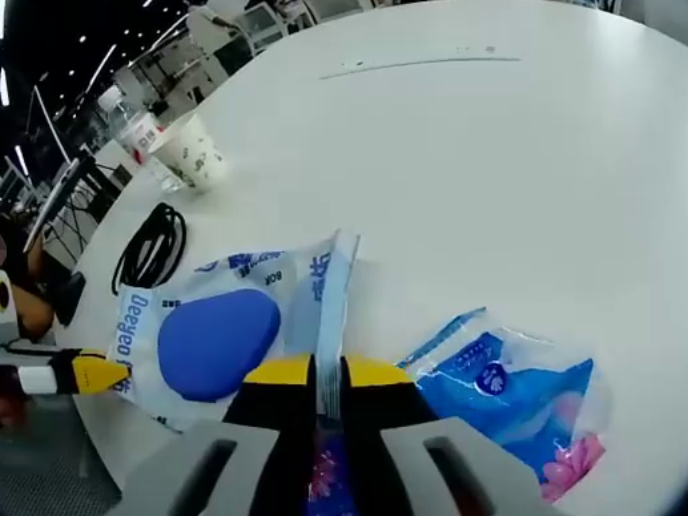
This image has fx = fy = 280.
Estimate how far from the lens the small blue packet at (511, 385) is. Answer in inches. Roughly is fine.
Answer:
3 in
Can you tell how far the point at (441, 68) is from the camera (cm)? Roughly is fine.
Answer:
26 cm
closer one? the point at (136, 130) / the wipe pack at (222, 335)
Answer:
the wipe pack at (222, 335)
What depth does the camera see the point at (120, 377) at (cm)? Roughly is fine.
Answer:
15 cm
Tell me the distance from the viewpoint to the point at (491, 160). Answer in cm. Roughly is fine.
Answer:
17 cm
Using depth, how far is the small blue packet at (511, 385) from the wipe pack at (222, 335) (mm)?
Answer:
153 mm
